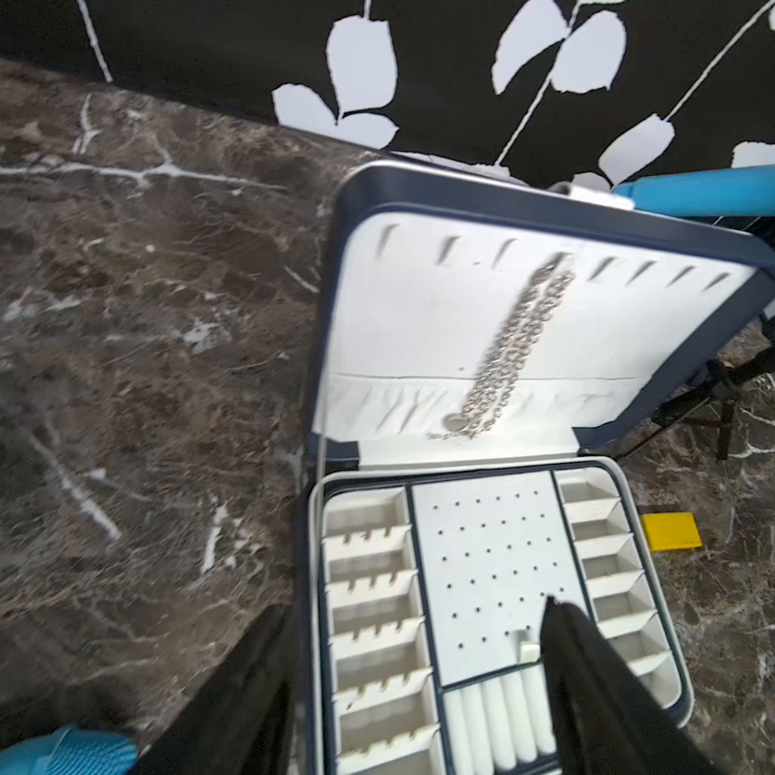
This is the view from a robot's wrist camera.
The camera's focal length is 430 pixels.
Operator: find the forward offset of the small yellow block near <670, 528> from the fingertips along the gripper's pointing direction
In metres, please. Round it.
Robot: approximately 0.23 metres
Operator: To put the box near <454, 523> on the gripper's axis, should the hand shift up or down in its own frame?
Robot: down
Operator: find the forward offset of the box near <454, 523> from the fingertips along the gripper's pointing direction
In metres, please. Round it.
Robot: approximately 0.14 metres
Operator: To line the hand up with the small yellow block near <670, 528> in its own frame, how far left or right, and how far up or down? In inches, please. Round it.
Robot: right: 9 inches; down: 8 inches
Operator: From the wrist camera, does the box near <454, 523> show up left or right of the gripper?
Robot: right
